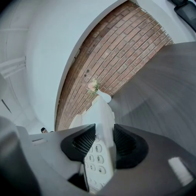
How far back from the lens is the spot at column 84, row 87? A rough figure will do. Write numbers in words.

Eighty-four centimetres.

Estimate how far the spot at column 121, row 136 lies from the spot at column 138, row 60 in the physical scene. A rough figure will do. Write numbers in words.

Seventy-four centimetres.

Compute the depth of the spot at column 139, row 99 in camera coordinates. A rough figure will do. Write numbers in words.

Thirty-one centimetres.

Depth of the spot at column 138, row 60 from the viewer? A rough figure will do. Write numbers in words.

Forty-eight centimetres.

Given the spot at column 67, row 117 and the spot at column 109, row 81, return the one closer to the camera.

The spot at column 109, row 81.

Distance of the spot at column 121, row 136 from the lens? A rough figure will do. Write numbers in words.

Seven centimetres.

